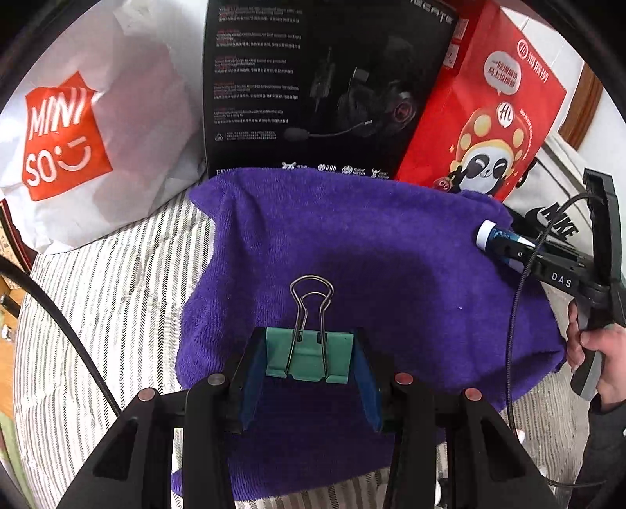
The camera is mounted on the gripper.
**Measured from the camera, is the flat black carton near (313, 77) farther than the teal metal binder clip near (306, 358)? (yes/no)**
Yes

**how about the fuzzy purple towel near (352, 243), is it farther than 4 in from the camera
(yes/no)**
Yes

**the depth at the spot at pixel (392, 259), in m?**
Approximately 0.198 m

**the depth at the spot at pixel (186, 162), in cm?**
Approximately 19.0 cm

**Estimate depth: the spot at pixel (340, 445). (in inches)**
Approximately 4.4 in

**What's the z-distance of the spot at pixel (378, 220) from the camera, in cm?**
Approximately 21.7 cm

